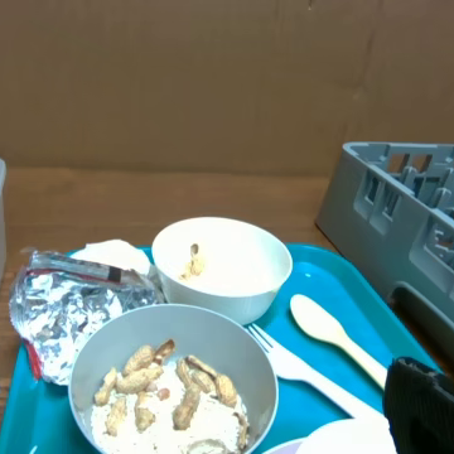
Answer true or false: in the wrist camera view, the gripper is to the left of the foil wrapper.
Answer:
False.
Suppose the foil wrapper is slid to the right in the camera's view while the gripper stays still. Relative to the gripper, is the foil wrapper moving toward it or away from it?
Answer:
Toward it.
